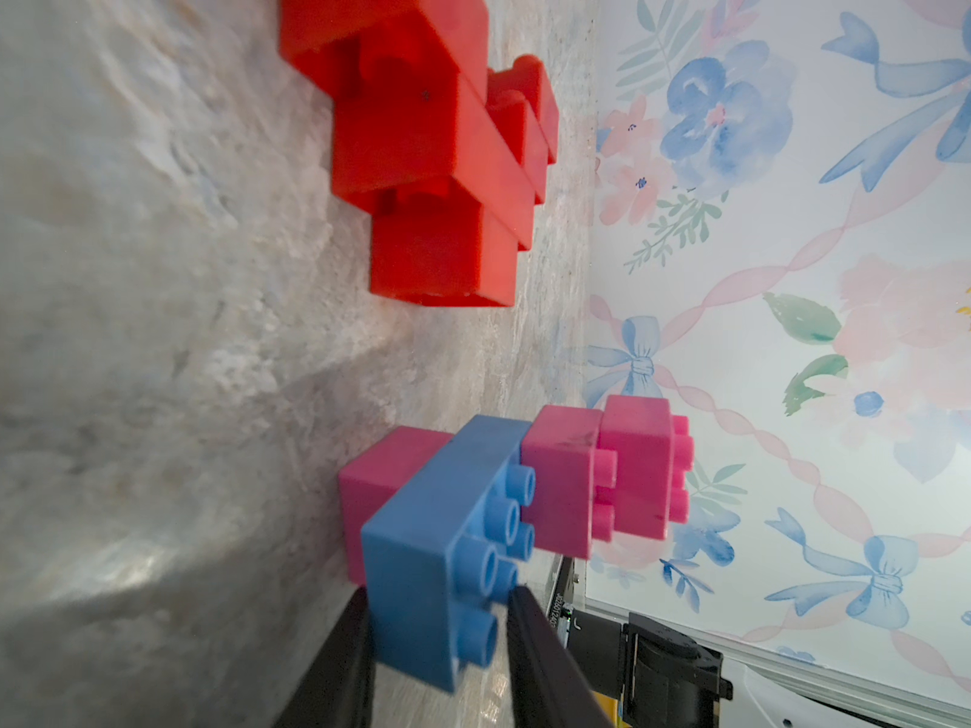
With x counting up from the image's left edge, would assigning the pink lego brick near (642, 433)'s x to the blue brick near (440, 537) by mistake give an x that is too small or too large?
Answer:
too large
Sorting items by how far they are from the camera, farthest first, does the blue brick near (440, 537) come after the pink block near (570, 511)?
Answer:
yes
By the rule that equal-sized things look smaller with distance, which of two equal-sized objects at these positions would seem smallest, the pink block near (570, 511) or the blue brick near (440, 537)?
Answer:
the pink block
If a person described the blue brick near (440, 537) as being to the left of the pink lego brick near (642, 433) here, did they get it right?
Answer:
yes
